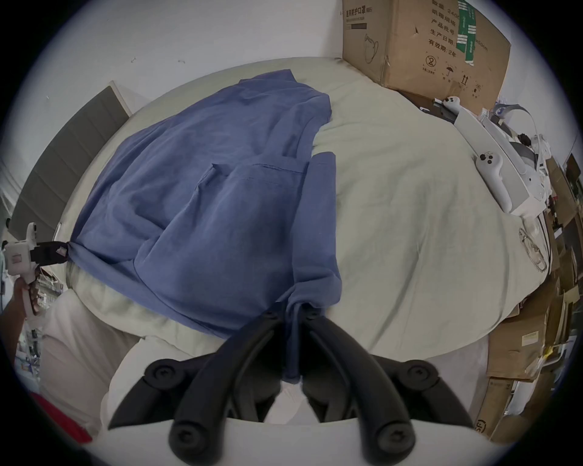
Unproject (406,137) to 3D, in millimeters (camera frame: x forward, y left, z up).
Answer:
(214, -188, 158)

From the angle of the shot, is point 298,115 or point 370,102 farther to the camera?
point 370,102

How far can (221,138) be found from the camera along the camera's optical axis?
0.746 feet

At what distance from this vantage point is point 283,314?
90 mm

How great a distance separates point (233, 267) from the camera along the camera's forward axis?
0.136 metres

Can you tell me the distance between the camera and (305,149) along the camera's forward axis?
0.199m

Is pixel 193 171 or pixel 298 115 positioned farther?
pixel 298 115

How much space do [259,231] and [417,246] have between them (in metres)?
0.150

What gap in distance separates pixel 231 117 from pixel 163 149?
13.4 cm

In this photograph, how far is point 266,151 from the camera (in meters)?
0.197

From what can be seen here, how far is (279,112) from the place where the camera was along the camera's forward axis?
0.244 m

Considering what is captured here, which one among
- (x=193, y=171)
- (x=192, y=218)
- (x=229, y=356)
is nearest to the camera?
(x=229, y=356)

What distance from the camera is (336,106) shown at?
0.258 metres

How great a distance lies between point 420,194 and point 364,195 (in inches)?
3.01

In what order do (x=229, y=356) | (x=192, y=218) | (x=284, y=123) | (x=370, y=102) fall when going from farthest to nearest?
(x=370, y=102) > (x=284, y=123) > (x=192, y=218) > (x=229, y=356)

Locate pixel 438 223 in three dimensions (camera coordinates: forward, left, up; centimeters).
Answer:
(14.7, -16.3, 1.1)

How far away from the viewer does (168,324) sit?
128mm

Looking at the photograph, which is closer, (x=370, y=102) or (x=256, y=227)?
(x=256, y=227)

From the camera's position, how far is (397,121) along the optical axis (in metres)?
0.237

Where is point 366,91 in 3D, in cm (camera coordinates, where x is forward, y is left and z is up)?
(30.6, -18.6, 35.2)

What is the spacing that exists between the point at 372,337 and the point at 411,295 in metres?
0.050

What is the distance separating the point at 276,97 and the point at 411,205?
0.306 metres

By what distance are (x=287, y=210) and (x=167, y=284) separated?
132mm
